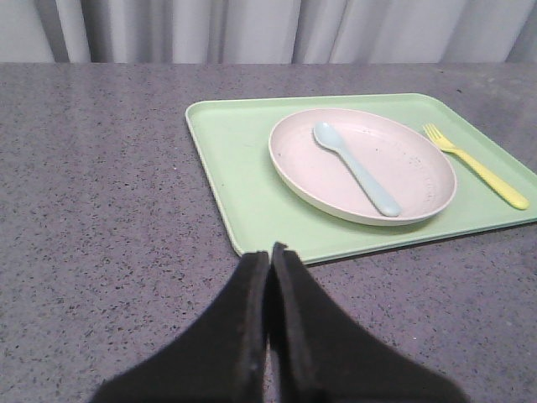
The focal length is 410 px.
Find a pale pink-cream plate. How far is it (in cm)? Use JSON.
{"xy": [420, 171], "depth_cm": 46.0}
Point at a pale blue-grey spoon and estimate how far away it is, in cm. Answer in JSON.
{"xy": [357, 168], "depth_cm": 44.1}
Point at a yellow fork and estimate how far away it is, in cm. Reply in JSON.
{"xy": [477, 166], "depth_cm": 48.4}
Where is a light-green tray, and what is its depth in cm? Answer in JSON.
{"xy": [244, 176], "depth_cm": 42.1}
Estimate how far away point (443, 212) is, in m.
0.420
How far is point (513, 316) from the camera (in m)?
0.333
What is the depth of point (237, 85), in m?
0.589
